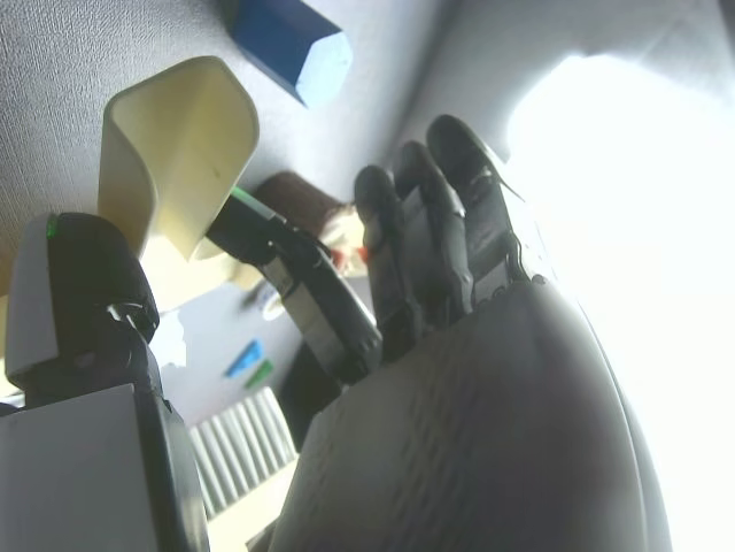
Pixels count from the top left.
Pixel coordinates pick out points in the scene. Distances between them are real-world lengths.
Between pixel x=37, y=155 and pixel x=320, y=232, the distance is 4 inches.
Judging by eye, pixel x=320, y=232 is 8 inches from the camera.
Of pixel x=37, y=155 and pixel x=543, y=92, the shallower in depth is pixel x=37, y=155.
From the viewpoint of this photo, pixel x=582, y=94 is 9 inches away.
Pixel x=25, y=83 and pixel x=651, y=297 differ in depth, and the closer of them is pixel x=25, y=83.
